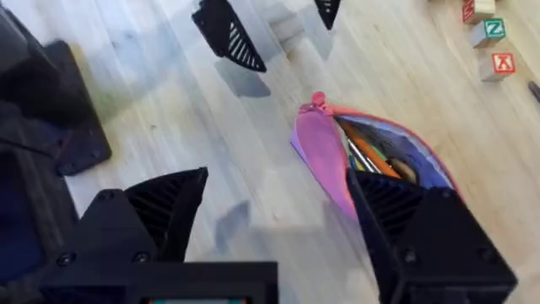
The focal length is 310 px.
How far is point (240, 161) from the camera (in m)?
0.435
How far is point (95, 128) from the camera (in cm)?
43.5
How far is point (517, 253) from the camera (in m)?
0.417
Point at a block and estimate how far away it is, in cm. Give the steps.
Location: (498, 64)
Endpoints: (497, 52), (497, 80)
Size in pixels = 80 - 52 = 28 px
True size ≈ 3.9 cm
Distance from the camera = focal length × true size / size in pixels = 310 × 3.9 / 28 = 43.2 cm
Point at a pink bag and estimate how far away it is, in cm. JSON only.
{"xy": [315, 139], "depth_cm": 38.5}
